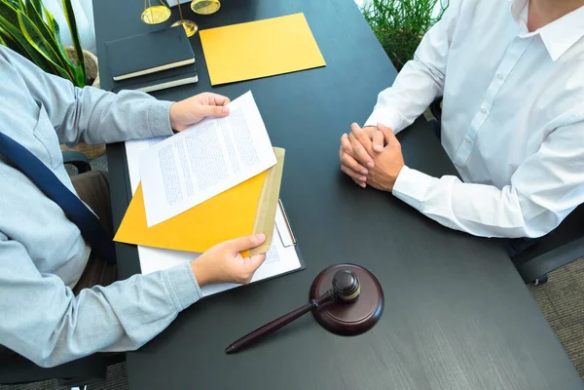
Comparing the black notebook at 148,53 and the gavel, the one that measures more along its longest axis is the gavel.
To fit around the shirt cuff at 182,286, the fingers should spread 2.7 inches.
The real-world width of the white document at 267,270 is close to 6.8 inches.
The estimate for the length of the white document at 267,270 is 11.0 inches.
